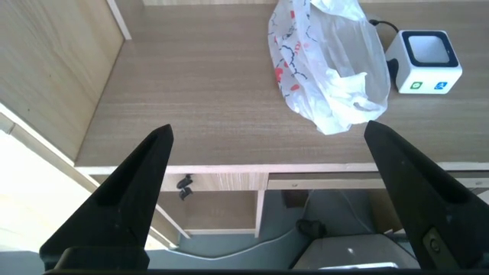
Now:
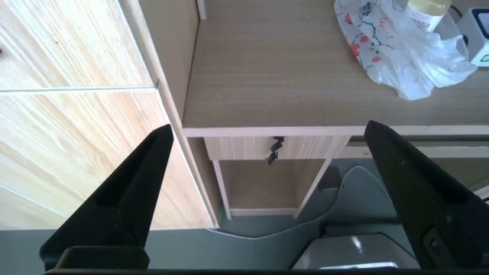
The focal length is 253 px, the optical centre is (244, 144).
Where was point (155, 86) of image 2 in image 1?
[6, 134]
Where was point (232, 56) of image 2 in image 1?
[149, 83]
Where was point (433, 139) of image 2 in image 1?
[365, 171]
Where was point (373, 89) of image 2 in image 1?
[291, 120]
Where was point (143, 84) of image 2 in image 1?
out of view
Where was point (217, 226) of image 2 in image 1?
[174, 246]
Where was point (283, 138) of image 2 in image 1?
[190, 175]
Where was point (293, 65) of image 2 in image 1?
[212, 92]
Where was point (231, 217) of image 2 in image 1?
[189, 236]
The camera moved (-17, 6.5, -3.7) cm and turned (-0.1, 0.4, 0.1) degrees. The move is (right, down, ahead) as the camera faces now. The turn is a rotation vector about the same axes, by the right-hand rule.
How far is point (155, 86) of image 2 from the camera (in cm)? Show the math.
Match in image 1: (6, 134)
Lens distortion: small
Without the rotation = (6, 134) rotated by (0.1, -0.4, -0.1) degrees = (3, 134)
Parallax in x = 3 - 155 = -152 px
Pixels from centre = 3 - 244 = -241 px
Depth = (focal length × move right - pixels from centre × move ahead) / parallax = (253 × (-17) - (-241) × (-3.7)) / (-152) = (-4301 - 891.7) / (-152) = -5192.7 / (-152) = 34.2 cm
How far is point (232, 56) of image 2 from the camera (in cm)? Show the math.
Match in image 1: (149, 83)
Lens distortion: small
Without the rotation = (149, 83) rotated by (0.1, -0.4, -0.1) degrees = (147, 83)
Parallax in x = 147 - 232 = -85 px
Pixels from centre = 147 - 244 = -97 px
Depth = (focal length × move right - pixels from centre × move ahead) / parallax = (253 × (-17) - (-97) × (-3.7)) / (-85) = (-4301 - 358.9) / (-85) = -4659.9 / (-85) = 54.8 cm
